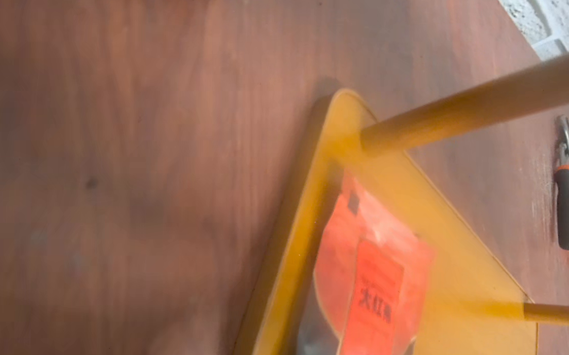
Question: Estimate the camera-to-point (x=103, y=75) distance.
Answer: 105mm

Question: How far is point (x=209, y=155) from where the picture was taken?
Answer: 123mm

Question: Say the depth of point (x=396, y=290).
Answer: 158mm

